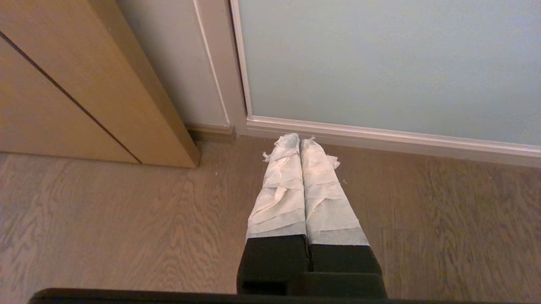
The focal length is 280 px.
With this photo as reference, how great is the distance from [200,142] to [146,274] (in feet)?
1.169

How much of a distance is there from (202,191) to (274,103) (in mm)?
293

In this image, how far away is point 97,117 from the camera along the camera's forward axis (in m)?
0.529

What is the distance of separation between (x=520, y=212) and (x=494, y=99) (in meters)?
0.343

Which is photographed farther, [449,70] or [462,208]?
[462,208]

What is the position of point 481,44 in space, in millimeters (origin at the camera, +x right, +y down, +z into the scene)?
(350, -185, 454)

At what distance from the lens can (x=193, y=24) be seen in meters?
0.451

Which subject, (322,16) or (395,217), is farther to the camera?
(395,217)

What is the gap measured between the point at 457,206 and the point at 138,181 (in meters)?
0.838

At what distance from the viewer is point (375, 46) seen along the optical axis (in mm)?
481

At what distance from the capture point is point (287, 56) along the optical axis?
1.724 feet

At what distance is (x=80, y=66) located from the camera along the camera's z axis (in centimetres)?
40.1

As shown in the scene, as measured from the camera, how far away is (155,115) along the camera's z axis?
1.653 ft

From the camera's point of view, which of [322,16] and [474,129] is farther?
[474,129]

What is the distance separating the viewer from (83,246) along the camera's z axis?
2.172ft

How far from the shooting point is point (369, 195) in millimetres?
715

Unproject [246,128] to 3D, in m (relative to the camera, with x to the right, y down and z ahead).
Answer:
(-0.069, -0.074, 0.762)

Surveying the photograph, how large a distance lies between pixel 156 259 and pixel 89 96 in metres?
0.394

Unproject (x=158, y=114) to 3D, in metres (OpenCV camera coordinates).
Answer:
(-0.204, -0.075, 0.497)

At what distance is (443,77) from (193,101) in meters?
0.527

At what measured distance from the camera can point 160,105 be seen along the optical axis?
48.9 cm
